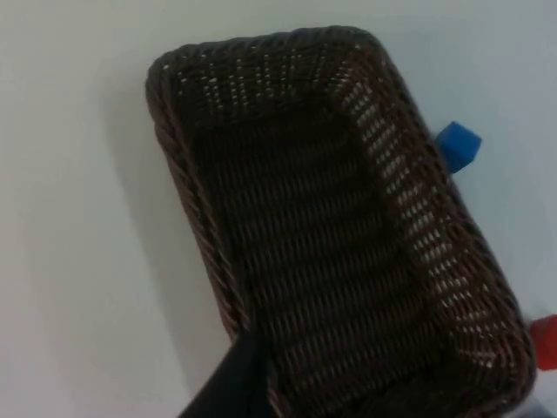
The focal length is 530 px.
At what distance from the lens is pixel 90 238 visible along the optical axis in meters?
0.373

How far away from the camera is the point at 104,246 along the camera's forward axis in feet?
1.226

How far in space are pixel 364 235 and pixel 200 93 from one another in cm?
16.5

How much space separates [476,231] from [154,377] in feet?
0.790

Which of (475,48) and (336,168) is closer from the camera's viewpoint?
(336,168)

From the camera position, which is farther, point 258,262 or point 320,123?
point 320,123

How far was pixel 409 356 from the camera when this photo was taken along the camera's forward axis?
1.292 feet

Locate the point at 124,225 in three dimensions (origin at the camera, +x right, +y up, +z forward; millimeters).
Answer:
(-112, -5, 383)

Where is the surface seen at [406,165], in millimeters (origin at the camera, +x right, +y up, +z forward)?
(95, 41, 407)

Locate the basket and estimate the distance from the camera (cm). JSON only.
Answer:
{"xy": [330, 226], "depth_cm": 41.6}

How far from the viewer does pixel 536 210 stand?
1.592 feet

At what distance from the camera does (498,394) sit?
0.346 meters

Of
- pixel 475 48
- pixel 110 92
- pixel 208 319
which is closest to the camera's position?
pixel 208 319

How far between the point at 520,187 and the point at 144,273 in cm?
34.1

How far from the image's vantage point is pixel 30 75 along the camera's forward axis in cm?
40.6

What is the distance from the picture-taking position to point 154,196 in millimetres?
396

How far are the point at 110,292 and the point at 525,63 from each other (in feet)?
1.518

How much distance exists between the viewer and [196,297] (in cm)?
37.7
